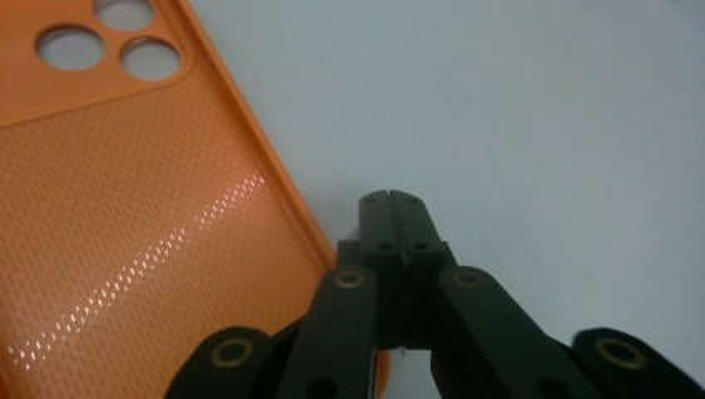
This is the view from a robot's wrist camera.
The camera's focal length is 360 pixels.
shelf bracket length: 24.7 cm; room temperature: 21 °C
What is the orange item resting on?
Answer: It is lying on a plain, pale surface.
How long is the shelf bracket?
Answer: The shelf bracket is 24.7 cm long.
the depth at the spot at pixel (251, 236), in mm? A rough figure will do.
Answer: 91 mm
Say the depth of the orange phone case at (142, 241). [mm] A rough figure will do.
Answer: 84 mm
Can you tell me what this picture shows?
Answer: A dark gripper with its jaws closed is seen over a plain pale surface, next to an orange phone case with round holes in one corner.
